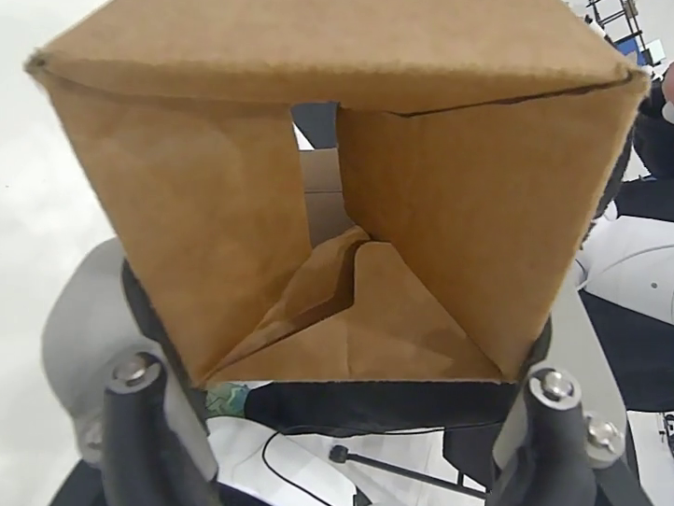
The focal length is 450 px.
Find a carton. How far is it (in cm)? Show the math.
Location: (453, 96)
Edge pixels: (71, 144), (622, 139)
Size in pixels = √((622 − 71)² + (144 − 139)²) = 551 px
True size ≈ 8.0 cm
Distance from the camera = focal length × true size ÷ size in pixels = 450 × 8.0 ÷ 551 = 6.5 cm
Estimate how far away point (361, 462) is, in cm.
148.8
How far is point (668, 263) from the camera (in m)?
0.38
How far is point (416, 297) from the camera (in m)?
0.11
